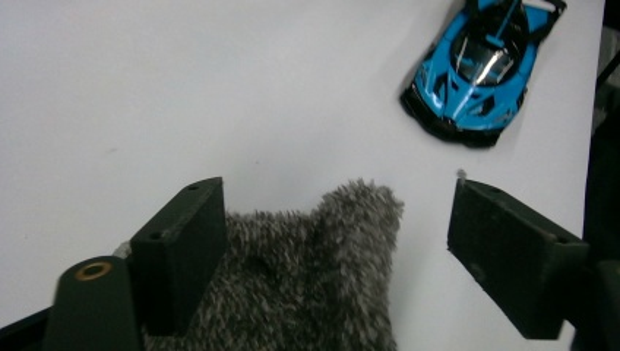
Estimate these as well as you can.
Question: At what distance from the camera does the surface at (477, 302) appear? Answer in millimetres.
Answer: 157mm or so.

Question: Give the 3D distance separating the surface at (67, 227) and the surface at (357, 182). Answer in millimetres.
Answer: They're about 152mm apart.

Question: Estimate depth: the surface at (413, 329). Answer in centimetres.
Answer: That's 14.8cm.

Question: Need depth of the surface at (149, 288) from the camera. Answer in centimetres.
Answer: The surface at (149, 288) sits about 6.5cm away.

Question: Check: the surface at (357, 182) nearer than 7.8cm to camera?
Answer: No.

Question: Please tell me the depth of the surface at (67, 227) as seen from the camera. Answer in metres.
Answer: It's about 0.157m away.

